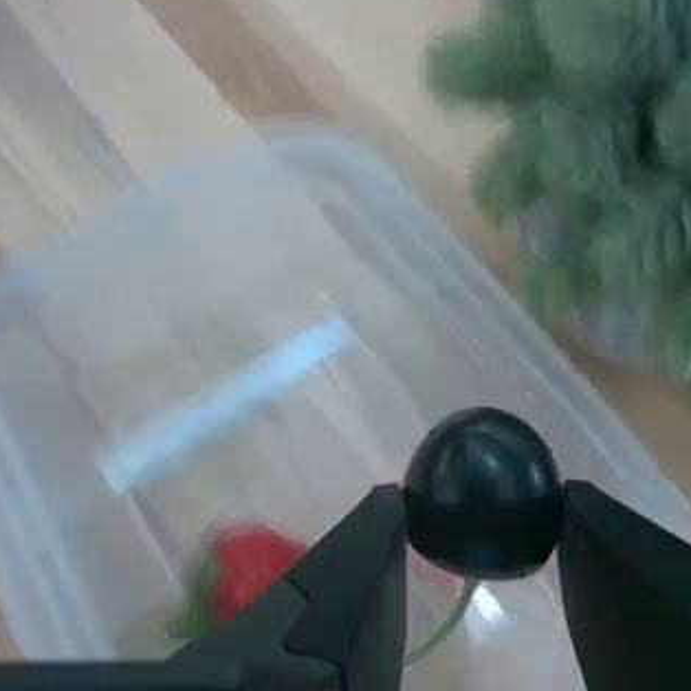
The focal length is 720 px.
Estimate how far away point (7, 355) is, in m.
0.221
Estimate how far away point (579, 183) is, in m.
0.134
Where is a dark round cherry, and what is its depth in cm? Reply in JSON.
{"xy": [483, 489], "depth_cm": 10.0}
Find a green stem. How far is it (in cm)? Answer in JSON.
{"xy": [439, 637], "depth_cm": 18.2}
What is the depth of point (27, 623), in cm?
13.8
